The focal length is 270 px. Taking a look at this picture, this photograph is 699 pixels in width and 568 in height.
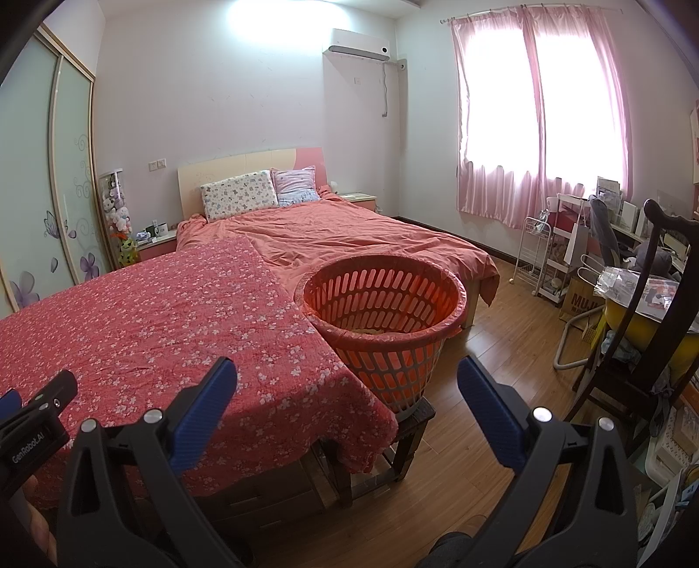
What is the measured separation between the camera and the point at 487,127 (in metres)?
2.004

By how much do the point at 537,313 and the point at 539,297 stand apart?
10.27 inches

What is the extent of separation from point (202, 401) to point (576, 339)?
1914 mm

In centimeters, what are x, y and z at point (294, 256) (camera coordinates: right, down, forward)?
(-25.3, -13.6, 122.9)

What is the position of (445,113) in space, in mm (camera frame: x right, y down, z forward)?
(1071, -1905, 2391)

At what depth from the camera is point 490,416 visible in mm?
78

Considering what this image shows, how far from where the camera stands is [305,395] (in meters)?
0.237

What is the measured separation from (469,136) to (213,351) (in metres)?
2.874

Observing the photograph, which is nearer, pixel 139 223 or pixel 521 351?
pixel 521 351

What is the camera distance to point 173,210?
83.94 inches

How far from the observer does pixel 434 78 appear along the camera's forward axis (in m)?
2.292

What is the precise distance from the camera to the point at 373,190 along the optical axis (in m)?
3.238

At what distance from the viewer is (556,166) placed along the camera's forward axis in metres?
1.550

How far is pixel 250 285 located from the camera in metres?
0.430

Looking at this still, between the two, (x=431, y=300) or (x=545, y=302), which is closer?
(x=431, y=300)

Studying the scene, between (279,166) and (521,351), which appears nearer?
(521,351)

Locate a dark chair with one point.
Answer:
(647,332)

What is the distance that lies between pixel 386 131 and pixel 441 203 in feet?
3.832

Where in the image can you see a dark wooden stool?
[411,433]
